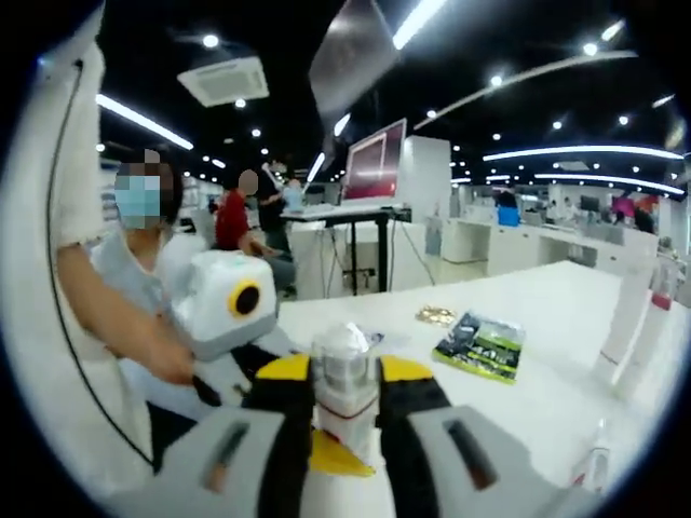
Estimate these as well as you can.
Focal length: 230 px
> From this vantage point, how far off is the spot at pixel column 412, row 343?
Approximately 0.29 meters
> How far is the spot at pixel column 493, row 240 away from the spot at pixel column 424, row 87?
Approximately 2.40 meters
> Does the spot at pixel column 219, row 301 lie farther from the camera than the spot at pixel column 493, row 240?
Nope
> Tell me if the spot at pixel column 311, row 153 is beyond 9 meters from the camera.
Nope
